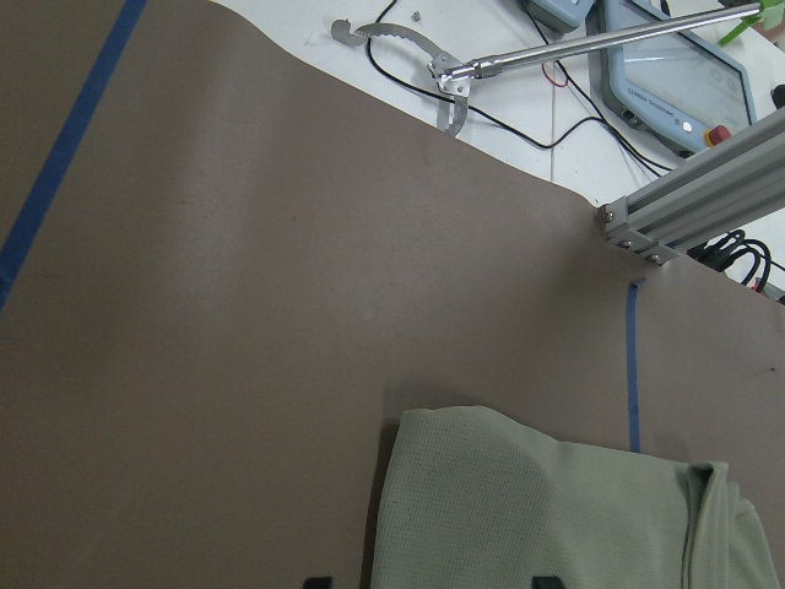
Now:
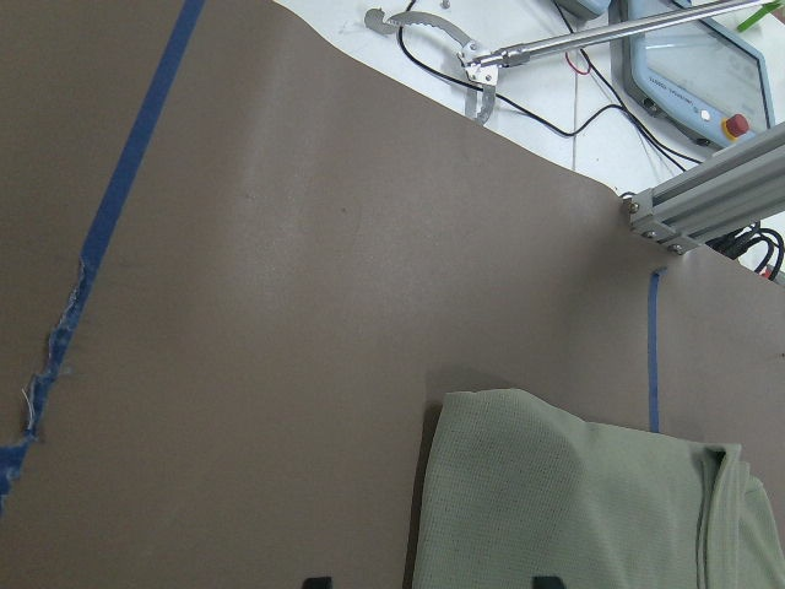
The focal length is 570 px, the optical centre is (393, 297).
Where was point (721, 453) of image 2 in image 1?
[708, 472]
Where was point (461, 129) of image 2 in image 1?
[426, 138]
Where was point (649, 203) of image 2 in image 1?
[624, 211]
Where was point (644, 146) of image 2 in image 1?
[625, 158]
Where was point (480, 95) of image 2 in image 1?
[452, 106]
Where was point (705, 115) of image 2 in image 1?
[687, 127]
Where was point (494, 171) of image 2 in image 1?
[459, 179]
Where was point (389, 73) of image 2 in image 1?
[354, 83]
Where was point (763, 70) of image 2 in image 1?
[746, 83]
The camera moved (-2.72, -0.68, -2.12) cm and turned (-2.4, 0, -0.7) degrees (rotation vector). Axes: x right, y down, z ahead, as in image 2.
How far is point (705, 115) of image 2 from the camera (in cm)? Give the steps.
Match in image 1: (687, 127)
Lens distortion: small
Corrected for the turn = (687, 127) rotated by (2.4, 0, 0.7) degrees = (693, 104)
Disparity in x = 693 − 705 = -12 px
Pixels from centre = 693 − 393 = 300 px
Depth = (focal length × move right − pixels from centre × move ahead) / disparity = (570 × (-2.72) − 300 × (-2.12)) / (-12) = (-1550.4 − (-636)) / (-12) = -914.4 / (-12) = 76.2 cm
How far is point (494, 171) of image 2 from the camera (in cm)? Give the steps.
Match in image 1: (459, 179)
Lens distortion: small
Corrected for the turn = (459, 179) rotated by (2.4, 0, 0.7) degrees = (461, 155)
Disparity in x = 461 − 494 = -33 px
Pixels from centre = 461 − 393 = 68 px
Depth = (focal length × move right − pixels from centre × move ahead) / disparity = (570 × (-2.72) − 68 × (-2.12)) / (-33) = (-1550.4 − (-144.16)) / (-33) = -1406.24 / (-33) = 42.6 cm
